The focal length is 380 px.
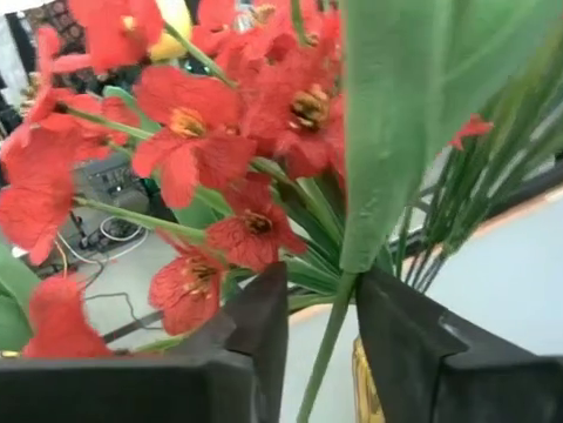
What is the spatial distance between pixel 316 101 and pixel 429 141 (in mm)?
28

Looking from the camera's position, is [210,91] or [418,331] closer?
[418,331]

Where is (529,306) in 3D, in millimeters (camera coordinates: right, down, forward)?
(228, 87, 342)

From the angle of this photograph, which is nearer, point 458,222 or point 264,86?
point 264,86

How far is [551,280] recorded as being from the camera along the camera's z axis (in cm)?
36.4

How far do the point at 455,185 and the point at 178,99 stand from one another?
0.133m

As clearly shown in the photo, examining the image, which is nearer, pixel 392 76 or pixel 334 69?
pixel 392 76

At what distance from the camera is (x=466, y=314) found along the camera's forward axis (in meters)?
0.351

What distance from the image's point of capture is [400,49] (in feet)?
0.220

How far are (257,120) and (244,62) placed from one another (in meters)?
0.018

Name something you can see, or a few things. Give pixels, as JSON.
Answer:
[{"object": "tulip stem", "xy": [326, 341]}]

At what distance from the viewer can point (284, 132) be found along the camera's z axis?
9.1 cm

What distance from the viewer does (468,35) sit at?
7.3 centimetres

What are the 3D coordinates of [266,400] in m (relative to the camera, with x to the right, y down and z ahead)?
(-0.003, 0.035, 0.069)

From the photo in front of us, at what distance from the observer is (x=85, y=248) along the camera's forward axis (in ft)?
8.898

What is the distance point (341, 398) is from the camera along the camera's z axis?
0.993 feet

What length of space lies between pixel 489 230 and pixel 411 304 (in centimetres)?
43.9

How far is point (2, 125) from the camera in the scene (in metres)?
2.226
